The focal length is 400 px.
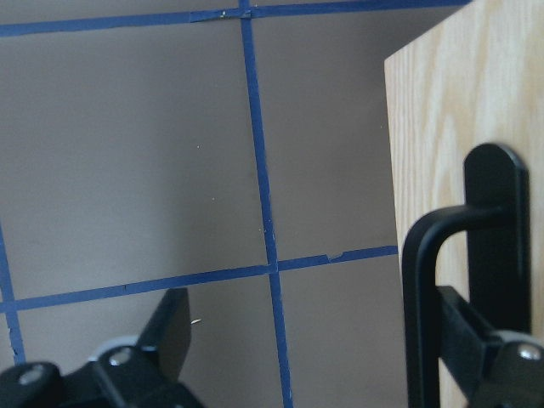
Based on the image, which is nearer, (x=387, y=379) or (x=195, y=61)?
(x=195, y=61)

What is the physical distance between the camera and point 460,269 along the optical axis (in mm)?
192

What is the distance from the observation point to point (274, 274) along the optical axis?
1.260 ft

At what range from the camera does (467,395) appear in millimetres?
114

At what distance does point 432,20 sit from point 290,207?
8.87 inches

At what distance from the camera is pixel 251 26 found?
14.17 inches

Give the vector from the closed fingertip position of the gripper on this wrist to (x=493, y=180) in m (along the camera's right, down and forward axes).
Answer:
(0.078, -0.048, 0.006)

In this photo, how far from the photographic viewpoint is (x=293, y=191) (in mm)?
379

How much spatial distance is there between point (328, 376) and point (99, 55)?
372 millimetres

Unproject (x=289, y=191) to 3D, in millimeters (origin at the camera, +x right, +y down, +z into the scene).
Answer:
(10, -11, 379)

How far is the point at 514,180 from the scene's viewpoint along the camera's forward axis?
0.508 feet

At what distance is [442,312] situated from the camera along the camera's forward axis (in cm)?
13.3

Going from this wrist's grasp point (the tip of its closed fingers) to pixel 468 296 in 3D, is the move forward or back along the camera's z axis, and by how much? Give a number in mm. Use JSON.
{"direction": "forward", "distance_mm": 24}

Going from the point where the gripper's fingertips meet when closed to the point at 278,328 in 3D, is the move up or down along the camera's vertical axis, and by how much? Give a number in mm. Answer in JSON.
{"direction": "down", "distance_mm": 85}

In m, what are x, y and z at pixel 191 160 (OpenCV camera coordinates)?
(-0.080, -0.039, 0.364)

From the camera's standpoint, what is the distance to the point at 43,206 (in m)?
0.351

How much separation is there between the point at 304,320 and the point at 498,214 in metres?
0.269

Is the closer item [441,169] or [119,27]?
[441,169]

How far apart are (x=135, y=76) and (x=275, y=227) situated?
0.186 meters

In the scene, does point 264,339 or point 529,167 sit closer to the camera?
point 529,167

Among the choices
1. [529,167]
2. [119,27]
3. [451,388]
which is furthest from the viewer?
[119,27]

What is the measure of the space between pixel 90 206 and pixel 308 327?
0.235m

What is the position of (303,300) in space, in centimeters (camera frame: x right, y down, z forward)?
(2.4, 9.6, 39.0)

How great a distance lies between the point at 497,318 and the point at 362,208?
228 millimetres

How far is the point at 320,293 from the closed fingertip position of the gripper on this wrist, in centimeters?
24.0

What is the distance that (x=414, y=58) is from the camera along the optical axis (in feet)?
0.754

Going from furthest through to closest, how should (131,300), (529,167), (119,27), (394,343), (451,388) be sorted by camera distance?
(394,343) → (131,300) → (119,27) → (451,388) → (529,167)
